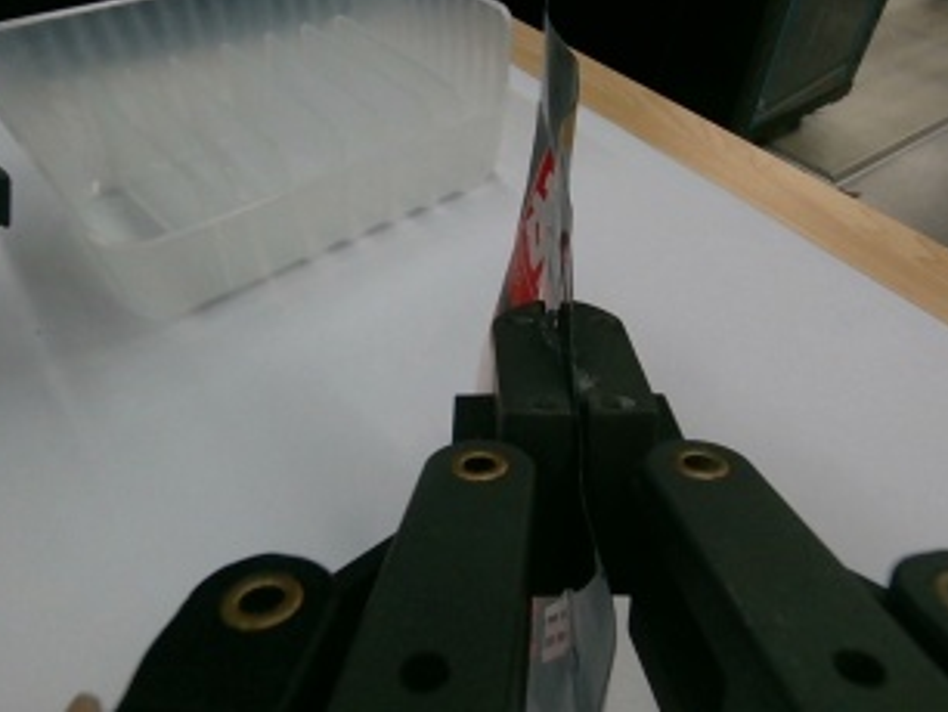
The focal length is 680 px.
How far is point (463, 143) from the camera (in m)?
0.361
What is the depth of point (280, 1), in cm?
38.5
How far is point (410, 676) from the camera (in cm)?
4.8
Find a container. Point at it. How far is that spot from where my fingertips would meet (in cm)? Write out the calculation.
Where the fingertips would meet: pixel (566, 379), depth ≈ 11.2 cm
Container: pixel (252, 112), depth ≈ 40.4 cm
Ahead = object depth - fingertip depth = 40.4 - 11.2 = 29.2 cm
Right of the fingertips ≈ -16.6 cm
Down from the fingertips ≈ -14.3 cm
Total distance = sqrt(ahead^2 + right^2 + down^2) = sqrt(29.2^2 + (-16.6)^2 + (-14.3)^2) = 36.5 cm
